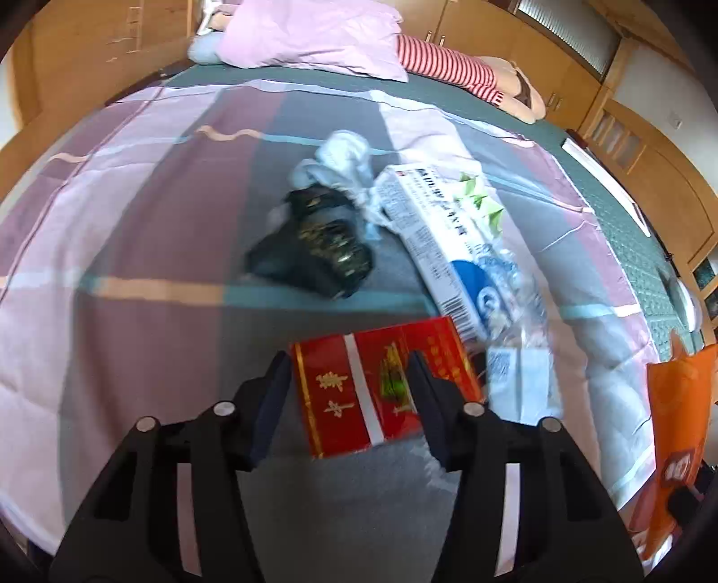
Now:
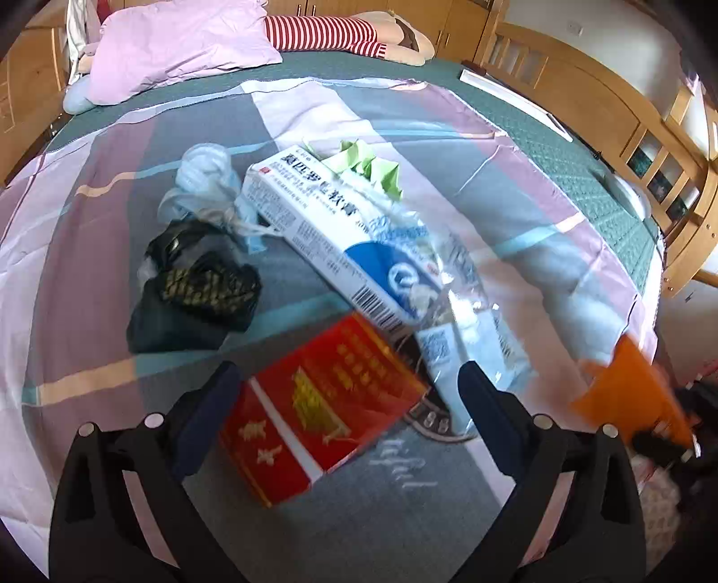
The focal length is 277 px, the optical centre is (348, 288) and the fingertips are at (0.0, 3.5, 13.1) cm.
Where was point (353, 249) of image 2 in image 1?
[457, 263]
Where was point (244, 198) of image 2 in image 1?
[377, 190]
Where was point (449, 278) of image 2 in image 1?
[523, 314]
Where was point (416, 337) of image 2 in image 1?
[486, 353]
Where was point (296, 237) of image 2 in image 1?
[412, 237]
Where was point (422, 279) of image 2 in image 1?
[502, 307]
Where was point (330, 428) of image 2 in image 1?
[403, 402]
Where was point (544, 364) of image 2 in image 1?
[573, 420]
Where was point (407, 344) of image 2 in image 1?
[477, 357]
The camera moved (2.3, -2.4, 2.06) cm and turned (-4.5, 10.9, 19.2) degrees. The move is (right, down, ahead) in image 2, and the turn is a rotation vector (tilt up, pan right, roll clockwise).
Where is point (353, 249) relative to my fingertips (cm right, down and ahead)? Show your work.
Same point in image 1: (457, 263)
Lens distortion: too large to triangulate
Depth ≈ 14.7 cm
Right of the camera = (x − centre x) × depth / focal length = (353 − 348) × 14.7 / 277 = 0.3 cm
Down from the camera = (y − centre y) × depth / focal length = (249 − 288) × 14.7 / 277 = -2.1 cm
From the fingertips = (right, down, depth) − fingertips = (0.3, -2.1, 14.7) − (0.0, 3.5, 13.1) = (0.3, -5.6, 1.6) cm
If I closed now, would that point be between the fingertips? no
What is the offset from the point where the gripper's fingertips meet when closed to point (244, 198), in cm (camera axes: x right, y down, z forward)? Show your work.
Same point in image 1: (377, 190)
Lens distortion: too large to triangulate
Depth ≈ 14.9 cm
Right of the camera ≈ -6.1 cm
Down from the camera ≈ -5.3 cm
From the fingertips = (right, down, depth) − fingertips = (-6.1, -5.3, 14.9) − (0.0, 3.5, 13.1) = (-6.1, -8.8, 1.8) cm
If I closed now, would that point be between the fingertips? no
